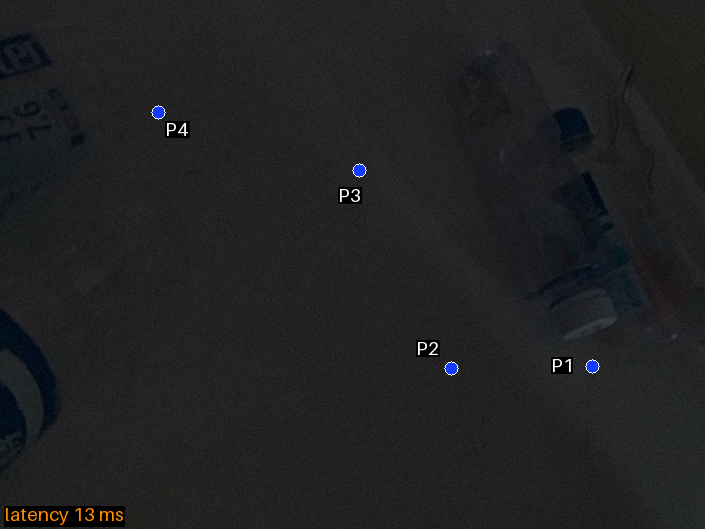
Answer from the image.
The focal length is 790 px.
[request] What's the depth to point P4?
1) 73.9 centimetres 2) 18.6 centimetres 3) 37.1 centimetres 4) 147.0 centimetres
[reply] 3)
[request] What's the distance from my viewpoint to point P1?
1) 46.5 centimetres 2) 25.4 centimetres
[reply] 1)
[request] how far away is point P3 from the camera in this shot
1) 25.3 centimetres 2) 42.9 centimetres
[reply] 2)
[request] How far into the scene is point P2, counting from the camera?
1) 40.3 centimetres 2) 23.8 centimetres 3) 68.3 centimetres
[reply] 1)
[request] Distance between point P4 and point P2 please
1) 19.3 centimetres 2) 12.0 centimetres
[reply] 1)
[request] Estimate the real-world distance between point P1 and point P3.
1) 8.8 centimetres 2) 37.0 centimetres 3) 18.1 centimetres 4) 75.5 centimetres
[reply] 3)
